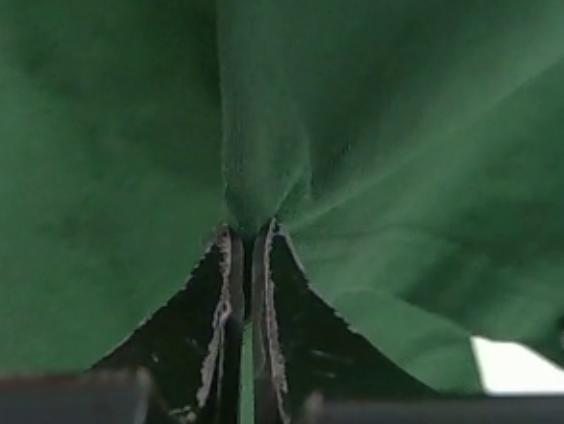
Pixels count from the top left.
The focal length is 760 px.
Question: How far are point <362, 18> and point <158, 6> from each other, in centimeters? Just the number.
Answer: 5

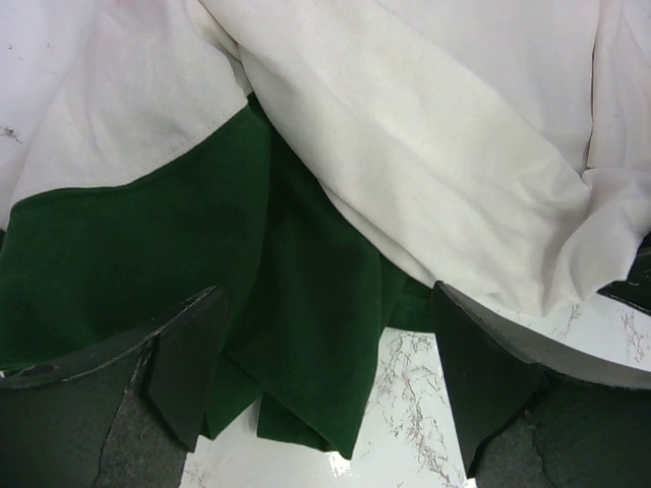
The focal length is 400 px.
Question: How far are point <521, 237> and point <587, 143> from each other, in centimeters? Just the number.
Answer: 12

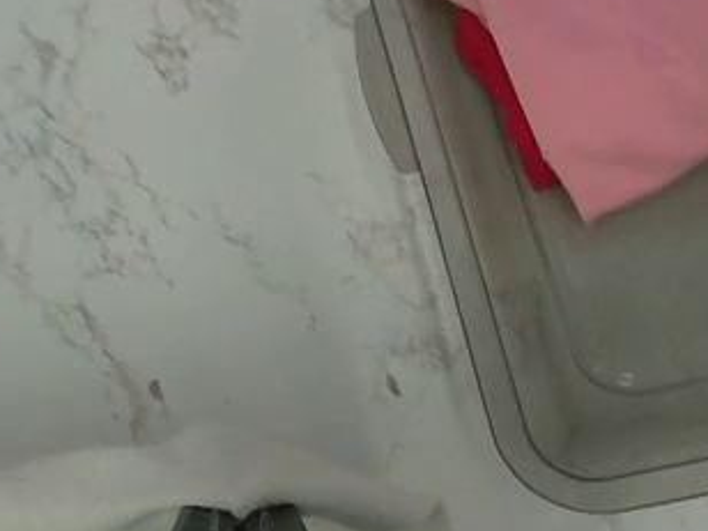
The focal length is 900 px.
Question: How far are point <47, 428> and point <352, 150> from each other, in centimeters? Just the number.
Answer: 23

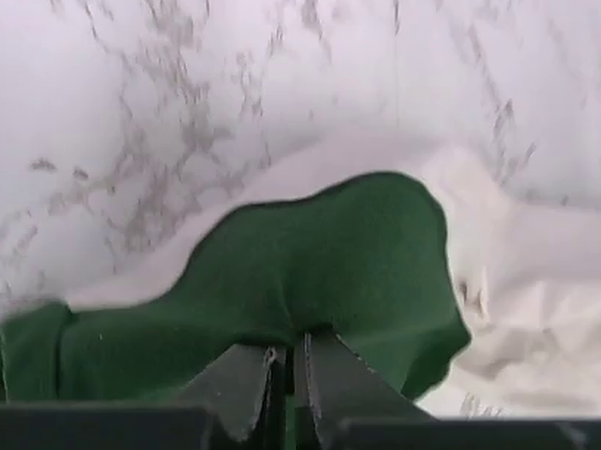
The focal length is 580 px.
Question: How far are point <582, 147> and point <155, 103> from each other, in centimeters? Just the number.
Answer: 38

